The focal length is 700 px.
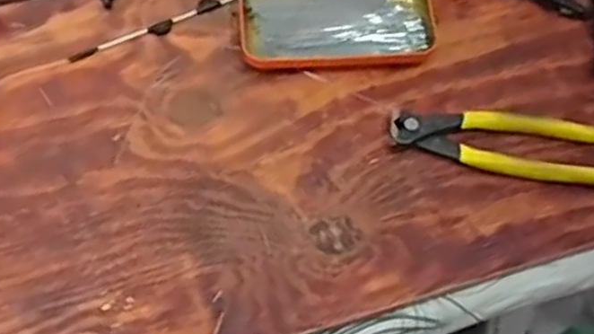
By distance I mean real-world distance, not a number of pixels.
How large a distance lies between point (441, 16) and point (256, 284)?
10.45 inches

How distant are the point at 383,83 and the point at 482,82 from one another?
0.079m

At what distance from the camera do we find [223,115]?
51.1cm

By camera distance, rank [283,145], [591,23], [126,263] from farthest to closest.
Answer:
1. [591,23]
2. [283,145]
3. [126,263]

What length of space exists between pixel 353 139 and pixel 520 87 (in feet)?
0.477

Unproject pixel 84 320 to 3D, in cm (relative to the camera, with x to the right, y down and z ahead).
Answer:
(-13.2, 9.5, 43.6)

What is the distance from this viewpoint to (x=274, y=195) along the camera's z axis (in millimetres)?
481

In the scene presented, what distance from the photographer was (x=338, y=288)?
0.451m

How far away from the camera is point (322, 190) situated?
0.484 meters

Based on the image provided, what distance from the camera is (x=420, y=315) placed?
466 millimetres

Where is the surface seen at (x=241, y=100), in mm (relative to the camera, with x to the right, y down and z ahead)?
(-40, -49, 518)

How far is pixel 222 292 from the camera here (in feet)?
1.469

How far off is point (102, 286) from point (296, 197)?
0.457 feet

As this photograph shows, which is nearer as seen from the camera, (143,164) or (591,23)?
(143,164)

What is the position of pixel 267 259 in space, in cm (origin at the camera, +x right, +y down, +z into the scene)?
(-1.9, 6.1, 45.8)

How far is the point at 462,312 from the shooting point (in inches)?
18.66

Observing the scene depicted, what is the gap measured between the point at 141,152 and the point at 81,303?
11.3cm

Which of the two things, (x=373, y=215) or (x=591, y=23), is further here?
(x=591, y=23)

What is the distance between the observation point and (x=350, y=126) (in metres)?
0.511

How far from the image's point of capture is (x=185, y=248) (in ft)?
1.514

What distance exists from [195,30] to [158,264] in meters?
0.194

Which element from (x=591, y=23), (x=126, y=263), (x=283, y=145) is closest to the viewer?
(x=126, y=263)

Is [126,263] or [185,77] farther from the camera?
[185,77]
